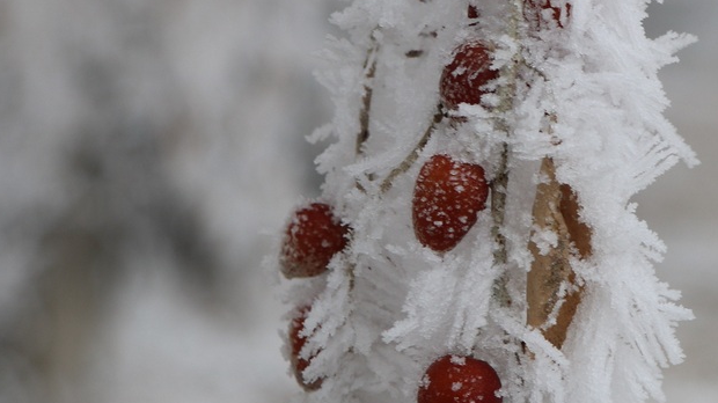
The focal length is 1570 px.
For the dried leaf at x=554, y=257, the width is 0.6 centimetres.
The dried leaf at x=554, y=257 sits 15.9 centimetres from the camera.
